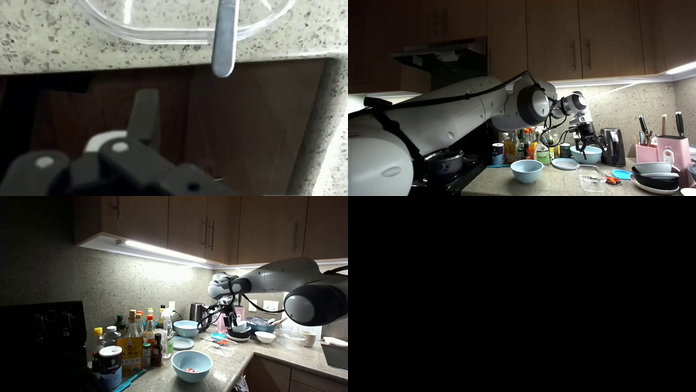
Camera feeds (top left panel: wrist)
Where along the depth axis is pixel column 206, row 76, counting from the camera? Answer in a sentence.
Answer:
The camera is separated from pixel column 206, row 76 by 107.0 centimetres.
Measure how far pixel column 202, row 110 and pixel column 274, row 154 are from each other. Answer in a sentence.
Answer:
The vector from pixel column 202, row 110 to pixel column 274, row 154 has a length of 56.3 centimetres.
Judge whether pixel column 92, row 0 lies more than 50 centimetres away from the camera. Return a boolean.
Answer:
False
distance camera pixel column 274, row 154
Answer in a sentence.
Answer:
The range from the camera to pixel column 274, row 154 is 59.5 centimetres.
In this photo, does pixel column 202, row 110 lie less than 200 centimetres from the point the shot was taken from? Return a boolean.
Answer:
True
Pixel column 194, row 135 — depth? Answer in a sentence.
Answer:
The estimated depth of pixel column 194, row 135 from the camera is 131.3 centimetres.
